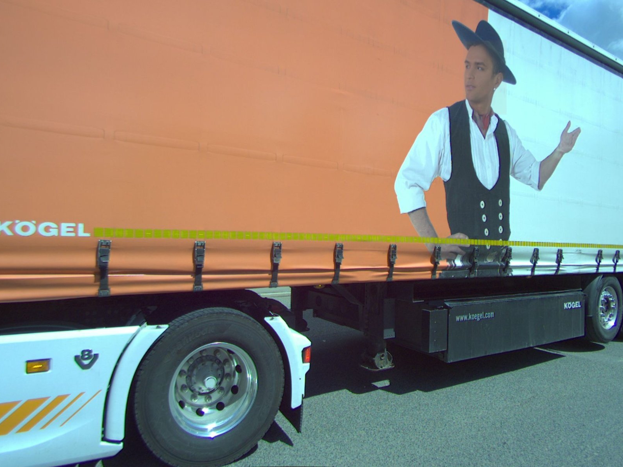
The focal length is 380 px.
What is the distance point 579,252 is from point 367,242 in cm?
351

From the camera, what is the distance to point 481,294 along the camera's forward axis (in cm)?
481

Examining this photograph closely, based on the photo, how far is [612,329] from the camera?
5.80m

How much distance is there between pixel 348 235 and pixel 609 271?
15.8 feet

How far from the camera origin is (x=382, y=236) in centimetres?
325

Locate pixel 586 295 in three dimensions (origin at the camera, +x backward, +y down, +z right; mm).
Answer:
(-5061, 766, 3499)

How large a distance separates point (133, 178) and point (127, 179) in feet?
0.11

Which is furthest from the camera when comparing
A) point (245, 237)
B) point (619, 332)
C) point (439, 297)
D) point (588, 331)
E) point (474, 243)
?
point (619, 332)

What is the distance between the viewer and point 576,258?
16.6 feet

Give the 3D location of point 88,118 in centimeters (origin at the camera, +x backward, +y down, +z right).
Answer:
(-203, -60, -121)

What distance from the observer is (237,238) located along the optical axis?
8.05ft

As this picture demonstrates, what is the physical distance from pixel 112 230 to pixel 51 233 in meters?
0.39

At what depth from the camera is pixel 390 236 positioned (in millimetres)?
3344

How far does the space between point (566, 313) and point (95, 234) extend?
18.2ft

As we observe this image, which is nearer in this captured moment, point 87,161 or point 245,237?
point 87,161

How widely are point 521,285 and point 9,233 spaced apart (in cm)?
562

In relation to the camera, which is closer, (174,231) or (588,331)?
(174,231)

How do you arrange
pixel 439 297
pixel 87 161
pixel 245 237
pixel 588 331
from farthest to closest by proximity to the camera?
1. pixel 588 331
2. pixel 439 297
3. pixel 245 237
4. pixel 87 161

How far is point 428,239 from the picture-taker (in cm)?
359

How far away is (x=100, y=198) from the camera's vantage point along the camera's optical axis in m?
2.08

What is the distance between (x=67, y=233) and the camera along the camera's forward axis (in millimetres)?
2006

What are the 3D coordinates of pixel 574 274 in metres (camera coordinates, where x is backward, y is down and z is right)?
(-5.61, 0.56, 3.71)

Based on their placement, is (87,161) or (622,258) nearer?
(87,161)
